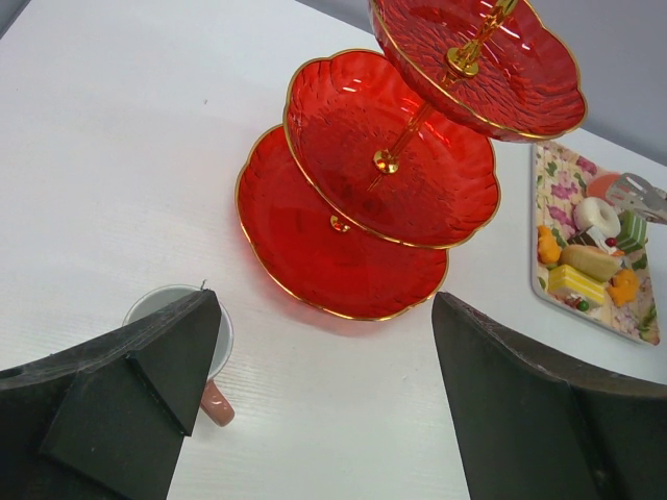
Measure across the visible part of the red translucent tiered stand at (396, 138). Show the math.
Physical span: about 19.2 cm
Edge pixels: (308, 62), (490, 218)
Span in pixels = sqrt((490 - 308)^2 + (218 - 62)^2) = 240 px
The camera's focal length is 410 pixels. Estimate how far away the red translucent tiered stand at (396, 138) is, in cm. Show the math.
Distance from the camera = focal length * physical span / span in pixels = 410 * 19.2 / 240 = 32.8 cm
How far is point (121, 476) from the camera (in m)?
0.083
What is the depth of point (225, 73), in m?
0.480
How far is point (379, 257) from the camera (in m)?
0.440
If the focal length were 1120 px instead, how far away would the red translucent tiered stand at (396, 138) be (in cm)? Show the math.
Distance from the camera = focal length * physical span / span in pixels = 1120 * 19.2 / 240 = 89.6 cm
